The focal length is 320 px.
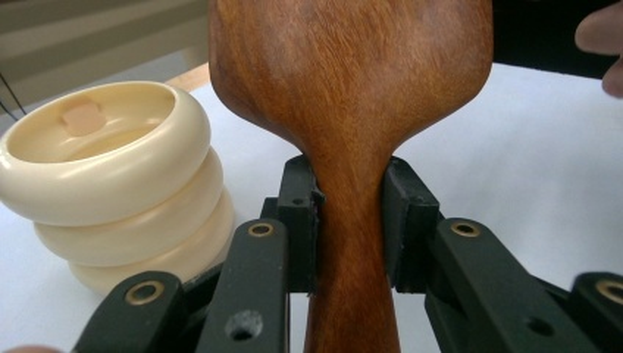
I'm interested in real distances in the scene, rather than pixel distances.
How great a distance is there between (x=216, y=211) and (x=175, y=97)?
0.238 ft

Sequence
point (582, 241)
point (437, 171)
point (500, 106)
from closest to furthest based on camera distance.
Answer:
point (582, 241) → point (437, 171) → point (500, 106)

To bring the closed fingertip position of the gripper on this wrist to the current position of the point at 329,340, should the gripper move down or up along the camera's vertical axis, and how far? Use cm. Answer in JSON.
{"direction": "down", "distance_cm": 3.9}

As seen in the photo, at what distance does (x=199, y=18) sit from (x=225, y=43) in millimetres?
1635

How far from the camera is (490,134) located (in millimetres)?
305

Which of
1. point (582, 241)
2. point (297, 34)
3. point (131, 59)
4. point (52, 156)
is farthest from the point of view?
point (131, 59)

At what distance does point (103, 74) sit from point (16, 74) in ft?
0.871

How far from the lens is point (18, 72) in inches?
43.80

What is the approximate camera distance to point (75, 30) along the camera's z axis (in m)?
1.174

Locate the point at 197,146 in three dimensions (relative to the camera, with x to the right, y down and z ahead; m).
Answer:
(-0.060, -0.016, 0.168)

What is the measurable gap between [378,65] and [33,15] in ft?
4.885

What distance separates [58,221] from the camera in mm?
146

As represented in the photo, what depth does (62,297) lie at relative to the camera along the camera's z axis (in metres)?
0.197

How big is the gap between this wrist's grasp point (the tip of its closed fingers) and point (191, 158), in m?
0.089

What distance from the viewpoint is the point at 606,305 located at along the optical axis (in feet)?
0.177

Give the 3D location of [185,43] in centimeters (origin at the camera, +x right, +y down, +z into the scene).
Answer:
(-58.6, -62.1, 147.7)

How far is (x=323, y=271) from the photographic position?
0.081 metres

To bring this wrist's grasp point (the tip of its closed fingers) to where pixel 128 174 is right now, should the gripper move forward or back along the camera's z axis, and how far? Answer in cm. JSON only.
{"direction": "forward", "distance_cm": 3.0}

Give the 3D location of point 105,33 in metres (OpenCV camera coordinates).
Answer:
(-0.811, -0.564, 1.241)

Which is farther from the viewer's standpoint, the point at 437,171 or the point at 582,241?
the point at 437,171

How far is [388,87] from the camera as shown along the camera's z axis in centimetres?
8.1

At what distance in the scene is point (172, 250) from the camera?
0.593 ft

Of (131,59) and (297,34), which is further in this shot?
(131,59)

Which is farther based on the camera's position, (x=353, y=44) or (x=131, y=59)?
(x=131, y=59)

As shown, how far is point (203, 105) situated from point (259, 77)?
329mm

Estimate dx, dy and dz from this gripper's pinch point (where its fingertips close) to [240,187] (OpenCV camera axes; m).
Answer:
(-0.070, 0.007, 0.156)

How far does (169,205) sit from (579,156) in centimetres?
32.6
